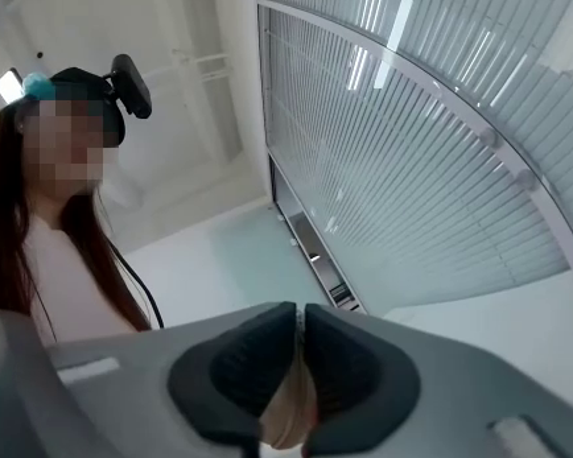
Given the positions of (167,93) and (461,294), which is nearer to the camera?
(461,294)

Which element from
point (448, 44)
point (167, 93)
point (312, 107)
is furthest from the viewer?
point (167, 93)

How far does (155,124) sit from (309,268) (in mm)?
2488

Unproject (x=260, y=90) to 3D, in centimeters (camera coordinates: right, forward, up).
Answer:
(-18.6, 113.0, 91.3)

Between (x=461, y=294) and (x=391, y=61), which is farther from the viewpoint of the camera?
(x=461, y=294)

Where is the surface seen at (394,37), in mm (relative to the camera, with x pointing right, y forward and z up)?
(243, 293, 435)

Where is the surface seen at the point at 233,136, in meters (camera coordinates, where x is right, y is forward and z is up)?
(-0.814, 2.714, 1.352)

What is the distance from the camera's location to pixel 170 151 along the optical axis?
2418mm

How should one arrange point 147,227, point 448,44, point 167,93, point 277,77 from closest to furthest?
point 448,44, point 277,77, point 167,93, point 147,227

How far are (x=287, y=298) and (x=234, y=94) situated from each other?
2357 mm

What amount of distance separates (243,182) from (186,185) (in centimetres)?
90.1

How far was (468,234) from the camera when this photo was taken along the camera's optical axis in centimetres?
37.6

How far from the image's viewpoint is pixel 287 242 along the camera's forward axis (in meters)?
2.31

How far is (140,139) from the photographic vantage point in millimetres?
2025

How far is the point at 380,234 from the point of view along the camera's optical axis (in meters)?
0.72

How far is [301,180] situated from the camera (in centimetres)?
125.9

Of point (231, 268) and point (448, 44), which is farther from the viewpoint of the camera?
point (231, 268)

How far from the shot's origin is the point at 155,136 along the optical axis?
2108 millimetres

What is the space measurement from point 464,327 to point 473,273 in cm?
17.1

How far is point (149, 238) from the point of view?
256.2cm

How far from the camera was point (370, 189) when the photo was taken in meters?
0.68

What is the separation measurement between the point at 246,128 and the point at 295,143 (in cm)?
128.6

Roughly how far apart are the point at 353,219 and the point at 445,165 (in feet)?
1.73
